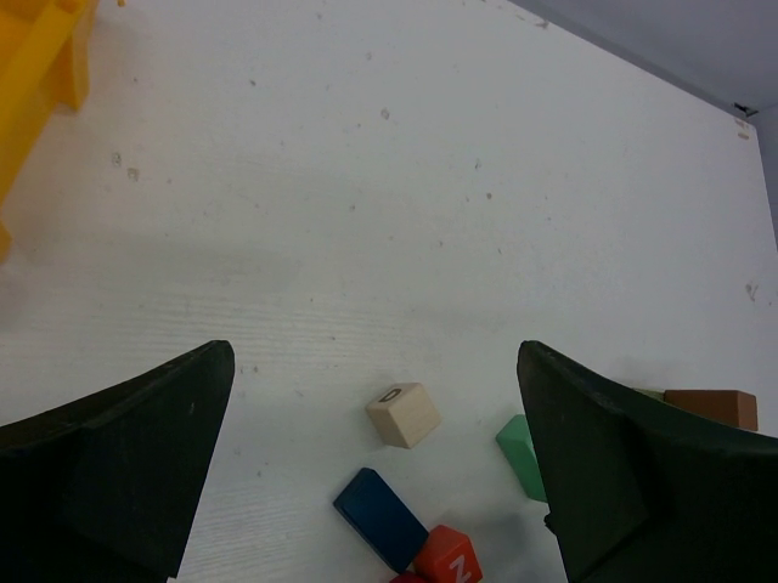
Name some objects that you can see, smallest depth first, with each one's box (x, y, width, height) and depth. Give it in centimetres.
dark blue rectangular block: [333, 468, 96, 105], 28.4 cm
wooden cube block: [413, 525, 70, 58], 28.5 cm
wooden cube block: [366, 383, 75, 65], 28.8 cm
green block: [496, 415, 51, 88], 34.3 cm
wooden cube block: [665, 390, 94, 41], 37.1 cm

